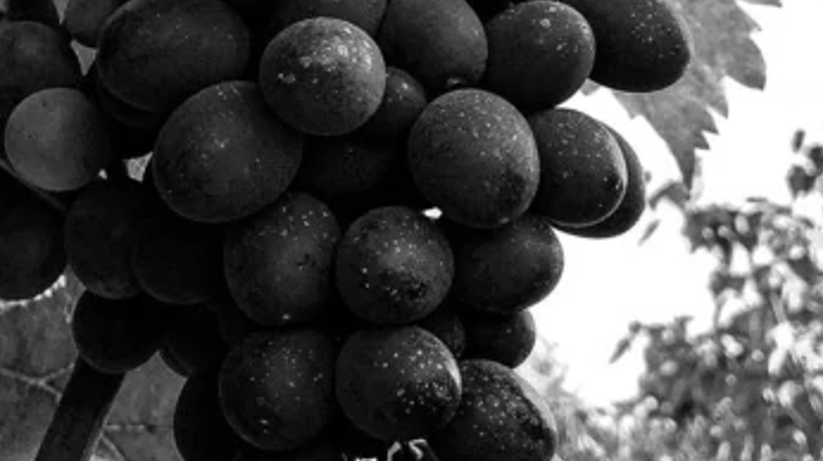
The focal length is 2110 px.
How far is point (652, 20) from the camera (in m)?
0.348
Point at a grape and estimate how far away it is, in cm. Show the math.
Position in the image: (172, 48)
Opposite edges: (96, 67), (246, 29)
Size in the image = √((246 − 96)² + (67 − 29)²) = 155 px
True size ≈ 2.4 cm
Depth = focal length × true size / size in the image = 2110 × 2.4 / 155 = 32.7 cm
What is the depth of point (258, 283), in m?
0.314
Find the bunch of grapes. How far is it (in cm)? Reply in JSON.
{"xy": [338, 198], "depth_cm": 33.2}
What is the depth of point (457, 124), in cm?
31.9
